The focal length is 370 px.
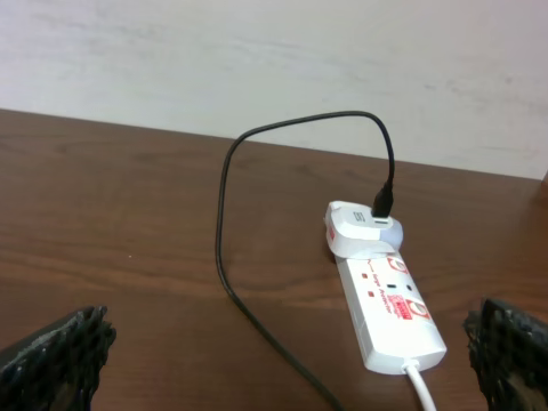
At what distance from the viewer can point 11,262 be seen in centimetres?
32.1

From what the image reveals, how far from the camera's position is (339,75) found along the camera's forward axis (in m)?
0.57

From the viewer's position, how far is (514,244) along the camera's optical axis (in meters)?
0.45

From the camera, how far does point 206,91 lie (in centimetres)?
57.2

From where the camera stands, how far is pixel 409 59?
559 mm

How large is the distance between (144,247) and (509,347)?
331mm

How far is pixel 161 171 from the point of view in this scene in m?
0.49

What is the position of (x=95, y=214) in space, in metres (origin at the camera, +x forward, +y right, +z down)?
(0.392, -0.188, 0.009)

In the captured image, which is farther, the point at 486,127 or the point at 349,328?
the point at 486,127

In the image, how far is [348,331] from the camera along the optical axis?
30.4cm

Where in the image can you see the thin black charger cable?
(219,230)

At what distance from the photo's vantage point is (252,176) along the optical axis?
512 mm

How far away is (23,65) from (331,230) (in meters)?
0.51

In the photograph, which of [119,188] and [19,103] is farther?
[19,103]

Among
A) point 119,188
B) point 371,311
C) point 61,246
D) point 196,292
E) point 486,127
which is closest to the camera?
point 371,311

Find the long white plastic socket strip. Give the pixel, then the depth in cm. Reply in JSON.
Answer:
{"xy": [388, 301], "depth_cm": 30.0}

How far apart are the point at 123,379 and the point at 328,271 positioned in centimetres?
19.9

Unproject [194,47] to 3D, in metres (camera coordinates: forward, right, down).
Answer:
(0.539, -0.115, -0.230)

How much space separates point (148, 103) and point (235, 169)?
186mm
